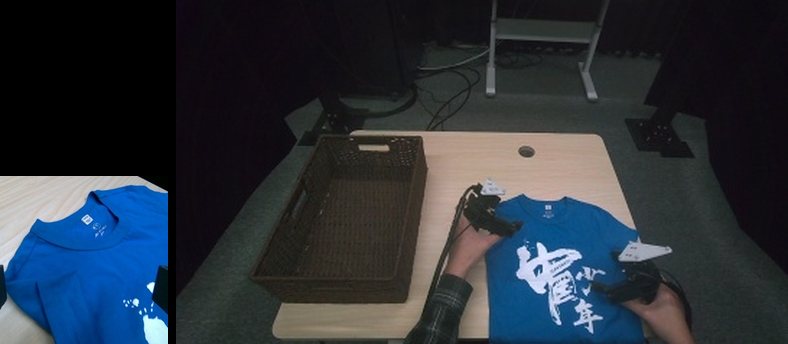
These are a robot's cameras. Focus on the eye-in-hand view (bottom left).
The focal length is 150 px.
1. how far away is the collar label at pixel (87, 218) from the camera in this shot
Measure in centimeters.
About 21.5 cm.
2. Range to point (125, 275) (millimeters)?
Point (125, 275) sits about 172 mm away.
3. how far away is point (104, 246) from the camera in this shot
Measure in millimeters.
The depth is 189 mm.
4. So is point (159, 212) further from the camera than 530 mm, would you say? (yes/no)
No.
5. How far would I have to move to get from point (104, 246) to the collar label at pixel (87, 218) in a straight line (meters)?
My estimate is 0.053 m.
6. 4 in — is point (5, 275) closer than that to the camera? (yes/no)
No.
